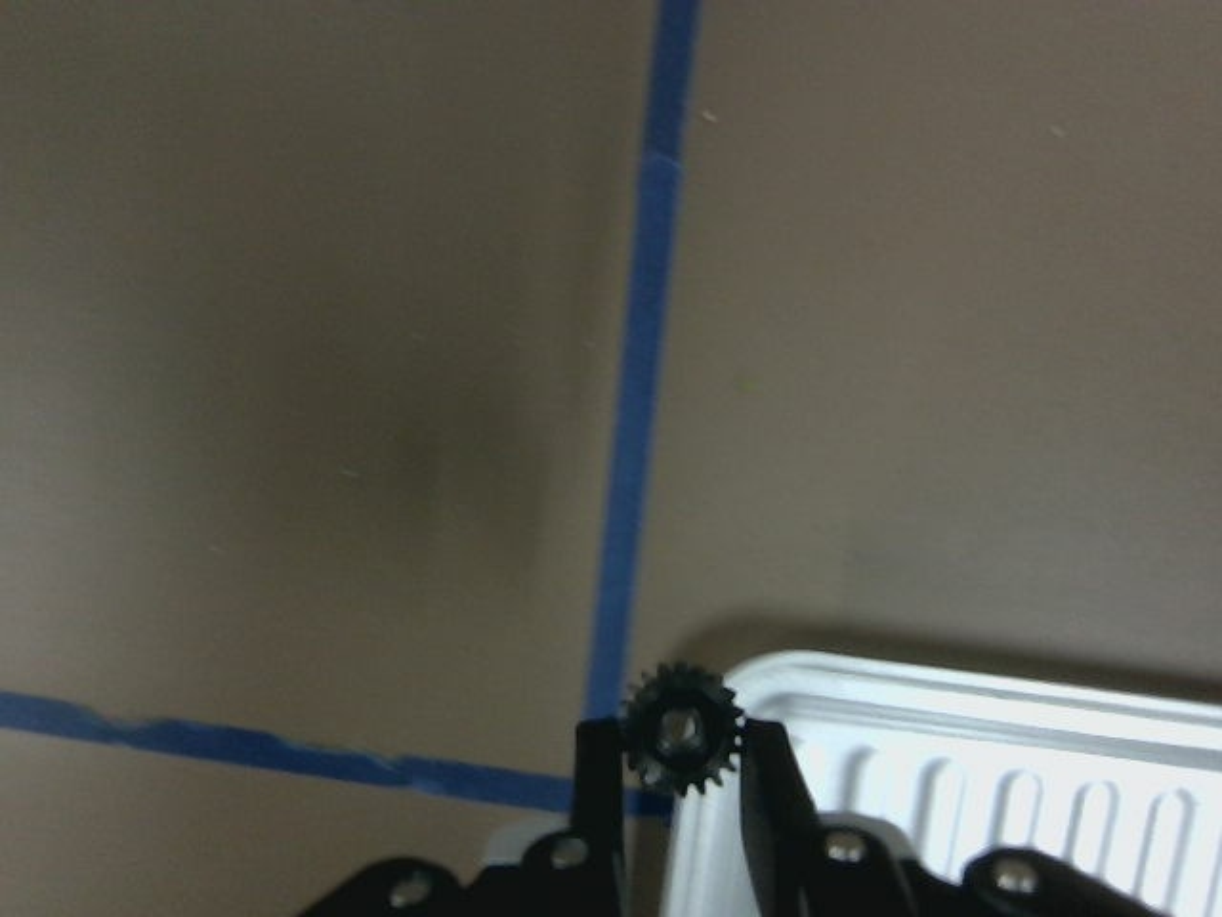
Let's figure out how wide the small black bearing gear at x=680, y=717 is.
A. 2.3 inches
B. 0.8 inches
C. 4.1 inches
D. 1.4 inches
B

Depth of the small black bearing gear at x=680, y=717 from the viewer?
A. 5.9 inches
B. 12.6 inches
A

